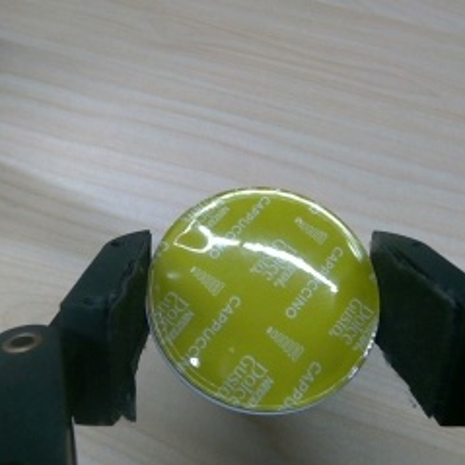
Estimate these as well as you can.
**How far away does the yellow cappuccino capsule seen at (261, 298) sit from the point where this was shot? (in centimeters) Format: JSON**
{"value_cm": 8.3}

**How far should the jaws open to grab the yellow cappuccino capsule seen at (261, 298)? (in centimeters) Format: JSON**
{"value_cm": 4.6}

